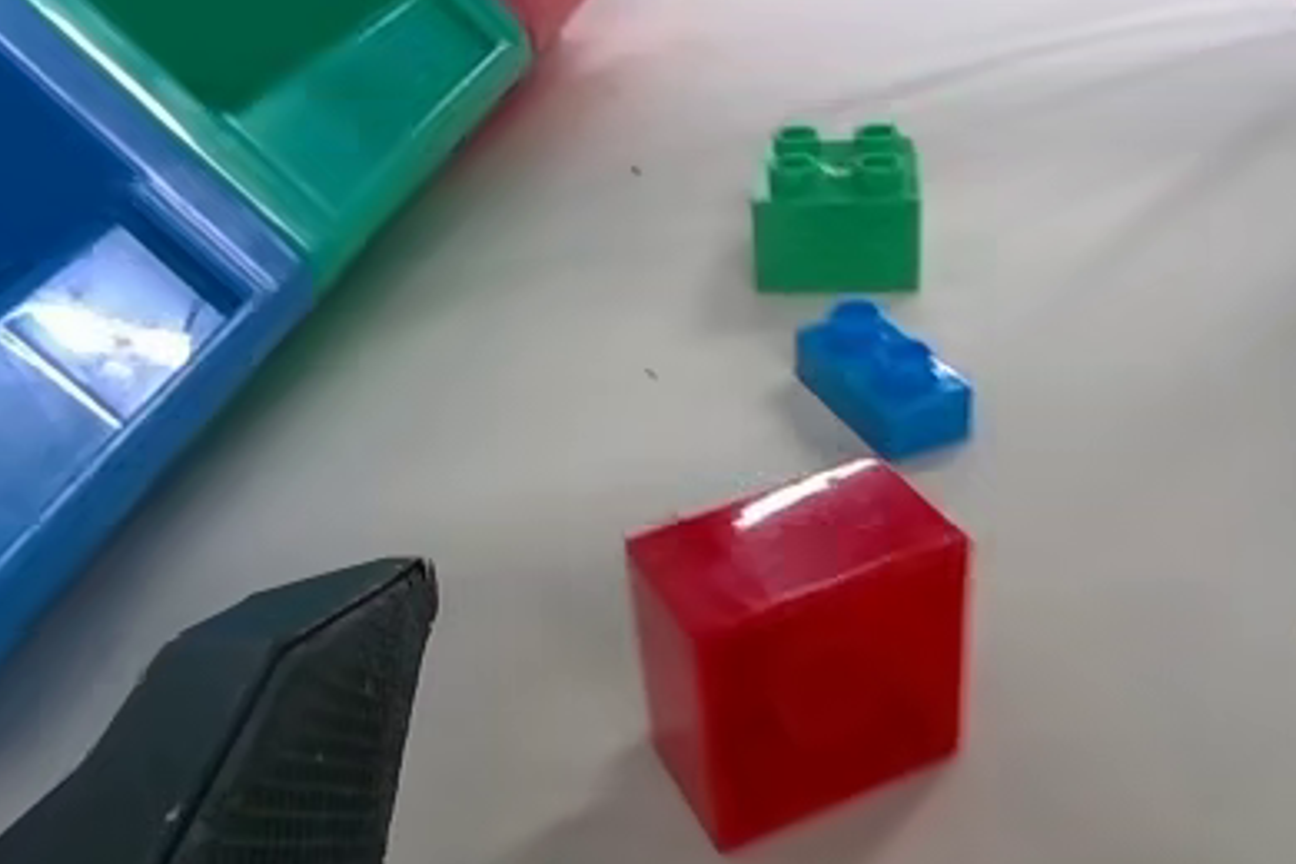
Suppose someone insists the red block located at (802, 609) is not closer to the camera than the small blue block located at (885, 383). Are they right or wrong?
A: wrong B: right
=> A
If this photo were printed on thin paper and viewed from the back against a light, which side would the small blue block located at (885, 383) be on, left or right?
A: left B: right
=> A
